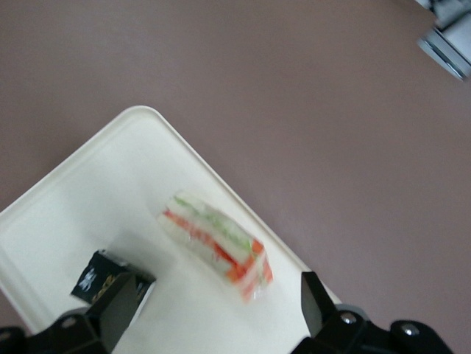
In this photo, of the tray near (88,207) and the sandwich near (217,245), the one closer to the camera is the sandwich.
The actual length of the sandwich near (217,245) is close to 6 inches.
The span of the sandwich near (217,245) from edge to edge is 2 inches.
